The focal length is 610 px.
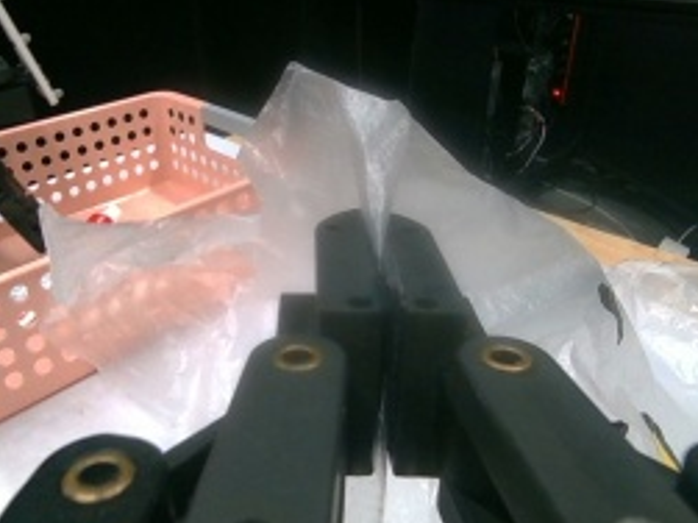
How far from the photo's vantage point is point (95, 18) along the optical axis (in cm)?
124.8

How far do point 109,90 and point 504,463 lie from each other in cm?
145.5

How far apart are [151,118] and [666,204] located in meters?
1.651

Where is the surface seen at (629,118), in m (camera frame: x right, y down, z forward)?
(0.835, -0.428, 1.829)

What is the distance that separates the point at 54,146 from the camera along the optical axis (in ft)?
1.503

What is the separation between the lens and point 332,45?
4.893ft

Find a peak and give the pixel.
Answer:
(343, 90)

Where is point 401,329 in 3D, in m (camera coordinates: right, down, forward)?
(0.007, 0.009, 0.080)

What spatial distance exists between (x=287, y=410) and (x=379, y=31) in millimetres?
1485

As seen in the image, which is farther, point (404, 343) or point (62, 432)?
point (62, 432)

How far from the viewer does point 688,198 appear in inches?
67.79

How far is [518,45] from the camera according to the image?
1.807 meters

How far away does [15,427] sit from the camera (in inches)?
11.74

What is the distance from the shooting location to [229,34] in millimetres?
1551

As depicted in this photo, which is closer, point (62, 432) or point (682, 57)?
point (62, 432)

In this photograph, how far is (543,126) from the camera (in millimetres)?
1880

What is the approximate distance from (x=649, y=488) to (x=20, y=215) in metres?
0.398

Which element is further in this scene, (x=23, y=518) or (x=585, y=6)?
(x=585, y=6)
